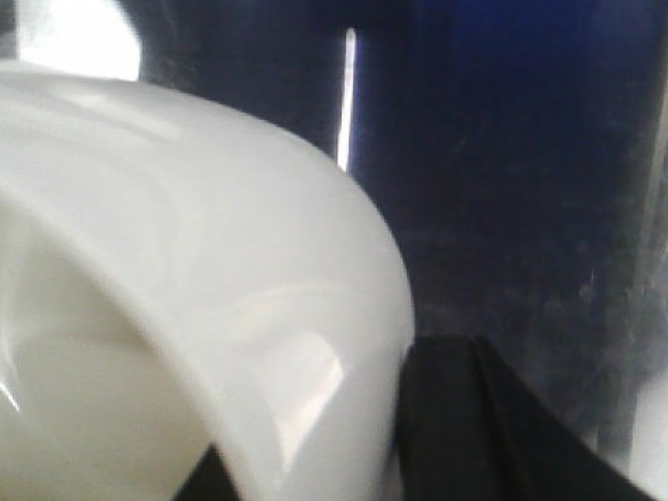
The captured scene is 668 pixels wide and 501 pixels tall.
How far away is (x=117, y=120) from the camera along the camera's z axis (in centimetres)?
10.2

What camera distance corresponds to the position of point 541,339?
30.4 centimetres

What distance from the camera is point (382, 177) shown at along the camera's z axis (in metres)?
0.365

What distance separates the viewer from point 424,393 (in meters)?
0.101

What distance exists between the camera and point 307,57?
0.425m

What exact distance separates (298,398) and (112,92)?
0.058 m

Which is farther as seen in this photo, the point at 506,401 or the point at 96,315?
the point at 96,315

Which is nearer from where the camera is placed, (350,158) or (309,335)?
(309,335)

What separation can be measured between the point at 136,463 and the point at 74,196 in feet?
0.369

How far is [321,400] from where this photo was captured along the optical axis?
3.43 inches

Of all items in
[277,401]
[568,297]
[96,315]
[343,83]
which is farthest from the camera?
[343,83]

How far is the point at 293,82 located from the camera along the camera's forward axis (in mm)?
416

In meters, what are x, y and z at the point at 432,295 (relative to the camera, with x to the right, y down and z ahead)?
(0.046, 0.021, 0.324)

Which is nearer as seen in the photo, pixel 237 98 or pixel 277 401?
pixel 277 401

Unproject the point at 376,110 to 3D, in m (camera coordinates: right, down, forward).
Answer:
(0.024, -0.079, 0.390)

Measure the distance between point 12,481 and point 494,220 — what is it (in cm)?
23.1

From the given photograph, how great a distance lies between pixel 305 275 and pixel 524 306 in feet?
0.769

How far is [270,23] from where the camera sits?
1.468 feet

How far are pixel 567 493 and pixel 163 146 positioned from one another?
0.221 feet

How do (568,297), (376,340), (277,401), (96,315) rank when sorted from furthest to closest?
(568,297), (96,315), (376,340), (277,401)

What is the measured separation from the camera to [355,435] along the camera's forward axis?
93 mm

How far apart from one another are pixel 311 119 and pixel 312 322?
317 millimetres

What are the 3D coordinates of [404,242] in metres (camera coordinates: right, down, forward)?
(0.035, -0.004, 0.343)
